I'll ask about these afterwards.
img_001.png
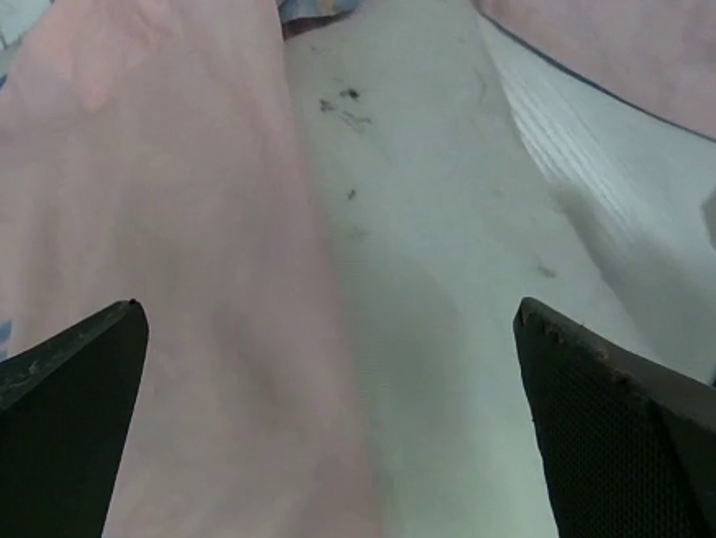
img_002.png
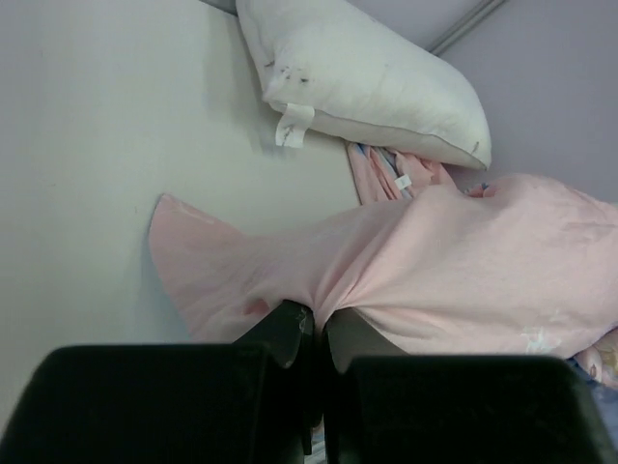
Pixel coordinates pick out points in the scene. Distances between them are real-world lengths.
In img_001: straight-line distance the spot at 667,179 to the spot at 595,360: 10.3in.
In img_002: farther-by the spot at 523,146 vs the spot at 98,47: 14.4in.
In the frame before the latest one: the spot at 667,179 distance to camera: 13.1in.
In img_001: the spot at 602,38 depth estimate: 12.7in.
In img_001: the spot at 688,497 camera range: 3.2in.
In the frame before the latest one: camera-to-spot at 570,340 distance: 4.7in.
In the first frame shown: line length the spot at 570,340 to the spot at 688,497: 1.6in.
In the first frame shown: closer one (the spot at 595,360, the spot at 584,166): The spot at 595,360.
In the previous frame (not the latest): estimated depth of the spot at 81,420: 4.4in.
